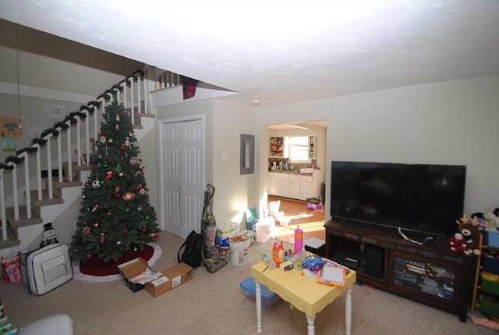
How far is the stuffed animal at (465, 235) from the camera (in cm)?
211.3
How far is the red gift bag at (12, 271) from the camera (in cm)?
265.8
